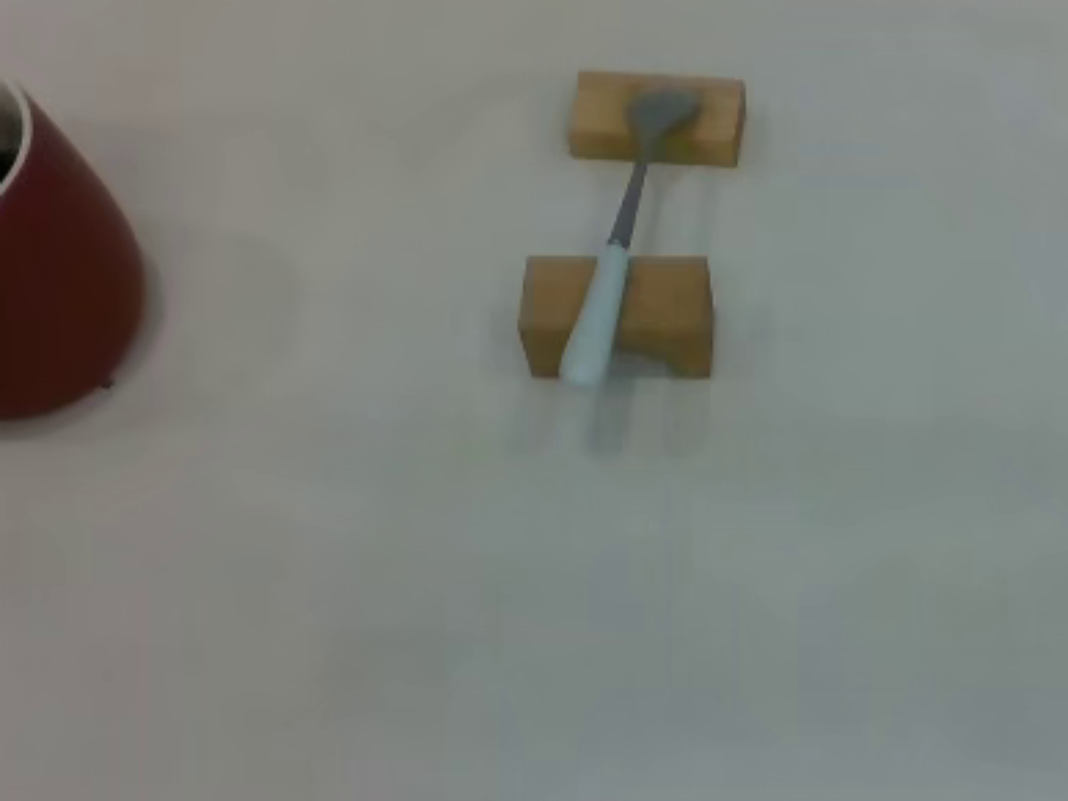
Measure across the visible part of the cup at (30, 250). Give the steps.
True size ≈ 10.0 cm
Edges: (30, 97), (30, 417)
Apparent size = 417 - 97 = 320 px
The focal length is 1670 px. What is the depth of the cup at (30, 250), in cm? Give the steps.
Depth = focal length · true size / apparent size = 1670 · 10.0 / 320 = 52.2 cm
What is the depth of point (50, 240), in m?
0.504
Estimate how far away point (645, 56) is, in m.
0.623
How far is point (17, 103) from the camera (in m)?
0.505
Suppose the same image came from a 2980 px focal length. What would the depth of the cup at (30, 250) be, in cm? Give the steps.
Depth = focal length · true size / apparent size = 2980 · 10.0 / 320 = 93.1 cm
